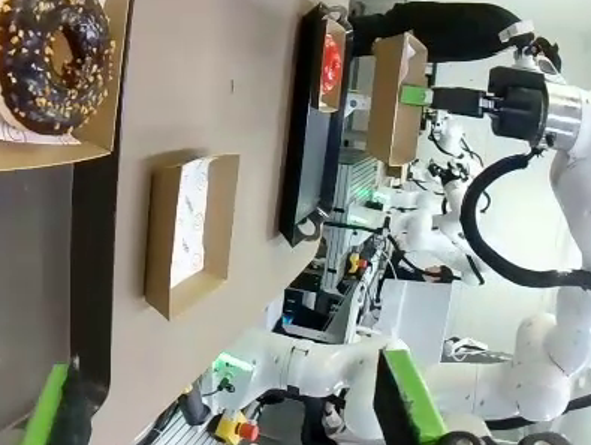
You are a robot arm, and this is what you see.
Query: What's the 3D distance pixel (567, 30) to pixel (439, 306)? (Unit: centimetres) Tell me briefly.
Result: approx 326 cm
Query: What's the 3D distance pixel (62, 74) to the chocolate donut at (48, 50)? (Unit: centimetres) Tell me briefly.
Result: approx 2 cm
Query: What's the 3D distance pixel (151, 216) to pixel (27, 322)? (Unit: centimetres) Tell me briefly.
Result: approx 17 cm
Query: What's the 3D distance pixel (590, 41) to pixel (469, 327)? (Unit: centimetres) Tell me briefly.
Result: approx 285 cm
